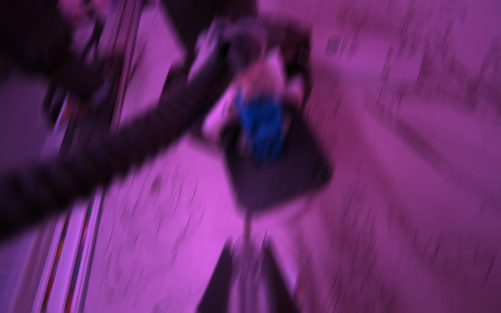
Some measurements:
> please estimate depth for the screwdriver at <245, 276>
0.071 m
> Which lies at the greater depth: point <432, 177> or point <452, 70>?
point <452, 70>
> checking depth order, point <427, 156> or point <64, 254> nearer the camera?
point <427, 156>
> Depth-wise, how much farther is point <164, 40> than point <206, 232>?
0.165 m
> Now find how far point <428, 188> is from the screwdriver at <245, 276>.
0.176 m
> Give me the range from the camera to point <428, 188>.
0.151 m
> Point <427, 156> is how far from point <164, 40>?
0.422 m
